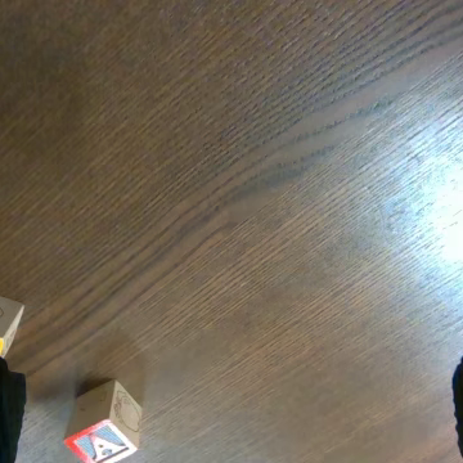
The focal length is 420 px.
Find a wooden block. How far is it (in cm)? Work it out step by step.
Position in the image: (102, 430)
Edges: (71, 418), (138, 425)
Size in the image = √((138 − 71)² + (425 − 418)²) = 67 px
Actual size ≈ 3.8 cm
Distance from the camera = focal length × actual size ÷ size in the image = 420 × 3.8 ÷ 67 = 23.8 cm
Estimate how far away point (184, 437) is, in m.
0.27
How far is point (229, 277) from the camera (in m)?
0.23
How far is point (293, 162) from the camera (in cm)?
20.8
